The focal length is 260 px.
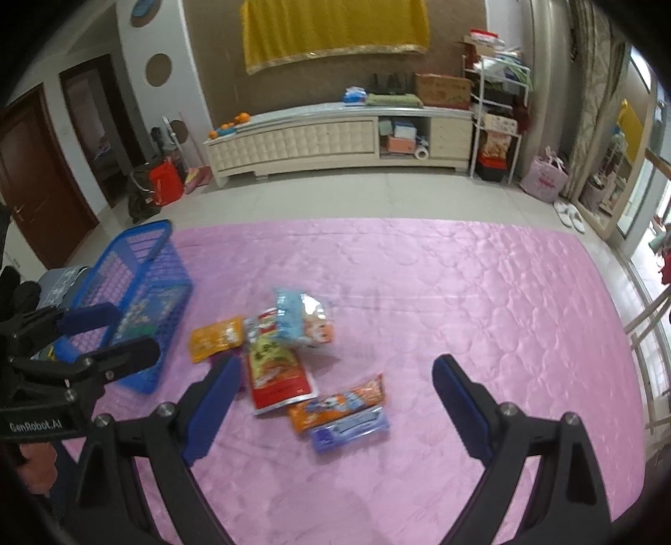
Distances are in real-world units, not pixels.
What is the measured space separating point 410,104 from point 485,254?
1.25m

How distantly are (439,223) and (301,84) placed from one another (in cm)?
160.3

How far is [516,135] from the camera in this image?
3.444 ft

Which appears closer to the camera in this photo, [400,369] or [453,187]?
[400,369]

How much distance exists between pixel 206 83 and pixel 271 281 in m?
1.96

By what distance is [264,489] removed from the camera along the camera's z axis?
199 mm

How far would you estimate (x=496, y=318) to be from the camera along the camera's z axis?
0.978ft

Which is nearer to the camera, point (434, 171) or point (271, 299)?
point (271, 299)

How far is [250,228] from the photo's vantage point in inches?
19.29

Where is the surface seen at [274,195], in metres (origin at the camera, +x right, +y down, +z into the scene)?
(-0.369, -0.527, 1.430)

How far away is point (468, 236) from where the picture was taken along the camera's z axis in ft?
1.33

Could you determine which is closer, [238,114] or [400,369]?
[400,369]

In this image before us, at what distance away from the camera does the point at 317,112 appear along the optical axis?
1234mm

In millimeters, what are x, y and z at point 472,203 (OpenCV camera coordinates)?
(727, -437, 1203)

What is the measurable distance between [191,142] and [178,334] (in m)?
2.03

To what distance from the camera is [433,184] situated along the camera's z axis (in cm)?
134.4

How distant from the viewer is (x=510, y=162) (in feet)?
4.01

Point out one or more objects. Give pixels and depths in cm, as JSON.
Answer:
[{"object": "basket", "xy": [139, 273], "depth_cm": 26.0}, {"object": "orange stick pack", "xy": [340, 403], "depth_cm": 24.5}, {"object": "light blue packet", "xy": [298, 319], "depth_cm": 28.9}, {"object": "orange packet", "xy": [214, 338], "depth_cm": 31.7}]
